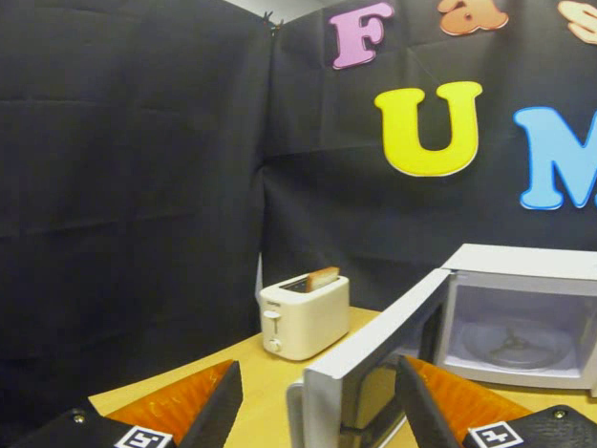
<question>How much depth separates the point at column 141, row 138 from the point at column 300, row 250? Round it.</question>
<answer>29 centimeters</answer>
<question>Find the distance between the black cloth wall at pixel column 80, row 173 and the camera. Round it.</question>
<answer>66 centimeters</answer>
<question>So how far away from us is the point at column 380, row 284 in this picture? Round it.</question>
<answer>89 centimeters</answer>
